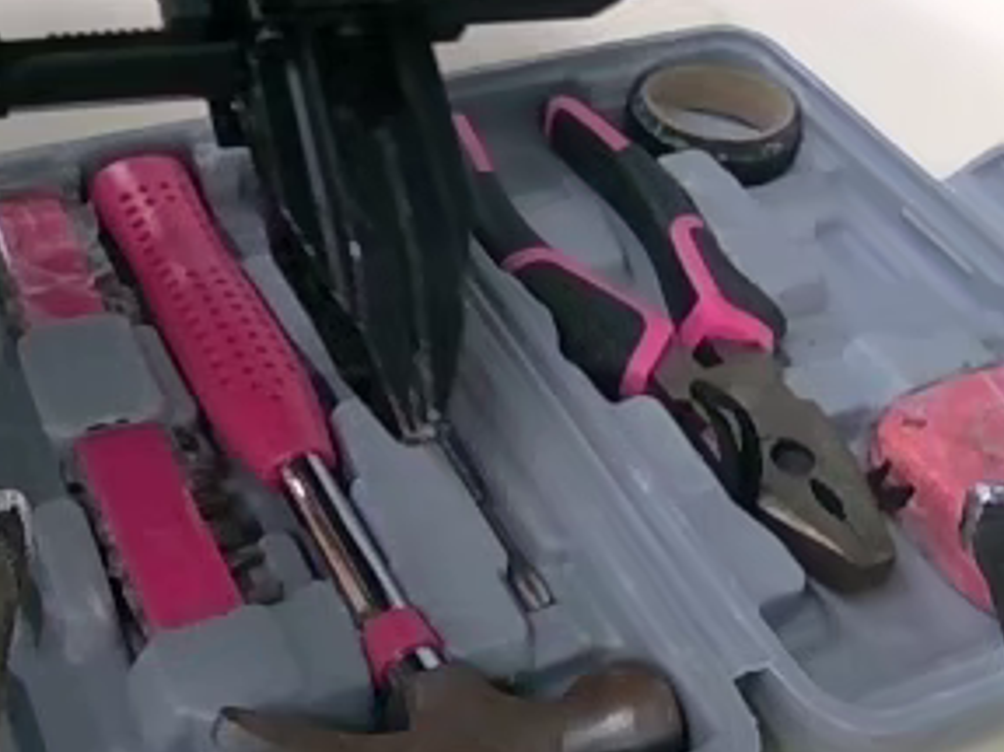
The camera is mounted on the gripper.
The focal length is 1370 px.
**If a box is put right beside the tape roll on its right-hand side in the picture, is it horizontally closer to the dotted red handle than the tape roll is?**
No.

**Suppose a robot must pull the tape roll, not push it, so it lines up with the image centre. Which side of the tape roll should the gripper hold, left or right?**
Left.

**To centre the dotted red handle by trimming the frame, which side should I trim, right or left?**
Right.

